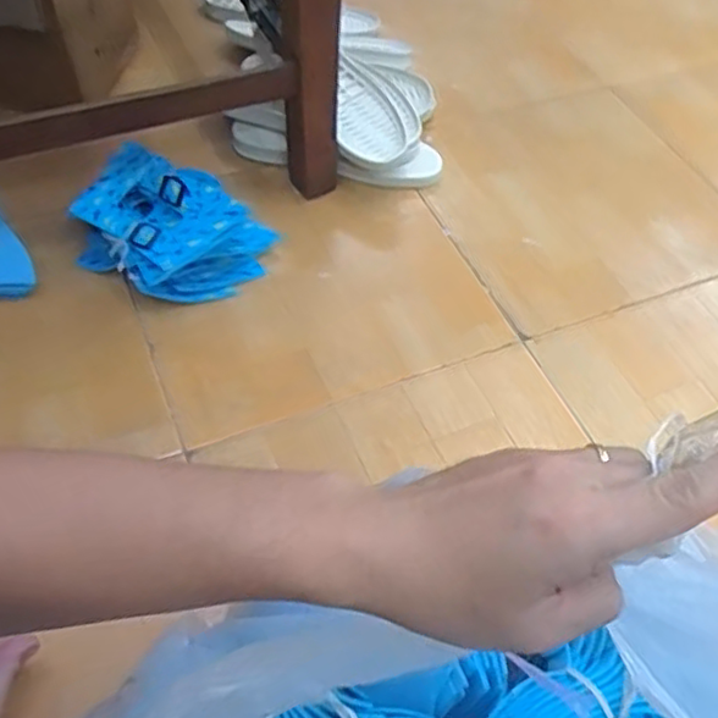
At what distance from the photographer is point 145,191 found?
87.0 cm

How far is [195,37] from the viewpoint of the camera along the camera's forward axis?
1.25 metres

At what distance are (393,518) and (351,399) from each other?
21.40 inches

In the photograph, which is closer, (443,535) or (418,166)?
(443,535)

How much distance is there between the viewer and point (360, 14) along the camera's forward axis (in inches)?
48.67

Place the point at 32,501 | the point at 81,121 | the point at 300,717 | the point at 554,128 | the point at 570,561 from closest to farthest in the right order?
the point at 570,561 → the point at 32,501 → the point at 300,717 → the point at 81,121 → the point at 554,128

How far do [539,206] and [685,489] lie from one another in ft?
2.69

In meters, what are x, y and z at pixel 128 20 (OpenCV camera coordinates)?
(-0.359, -0.529, 1.173)

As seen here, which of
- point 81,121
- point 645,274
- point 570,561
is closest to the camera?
point 570,561

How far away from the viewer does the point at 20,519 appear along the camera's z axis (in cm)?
27.6

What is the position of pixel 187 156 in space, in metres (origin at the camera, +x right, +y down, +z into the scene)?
(-0.236, -0.278, 1.034)

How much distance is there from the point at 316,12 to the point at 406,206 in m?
0.28

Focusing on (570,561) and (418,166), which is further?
(418,166)

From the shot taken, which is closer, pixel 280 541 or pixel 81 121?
pixel 280 541

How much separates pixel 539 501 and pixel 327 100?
738 mm

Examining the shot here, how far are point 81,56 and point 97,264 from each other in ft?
1.13

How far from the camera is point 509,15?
131.3 centimetres

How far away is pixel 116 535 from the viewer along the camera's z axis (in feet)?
0.89

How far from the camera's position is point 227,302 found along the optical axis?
0.90 metres

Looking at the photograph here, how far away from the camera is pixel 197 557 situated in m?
0.27

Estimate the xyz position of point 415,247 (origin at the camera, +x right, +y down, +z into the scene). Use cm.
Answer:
(7.3, -14.4, 96.7)

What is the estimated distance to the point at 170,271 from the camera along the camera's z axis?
845 mm

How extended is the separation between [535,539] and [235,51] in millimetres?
1129
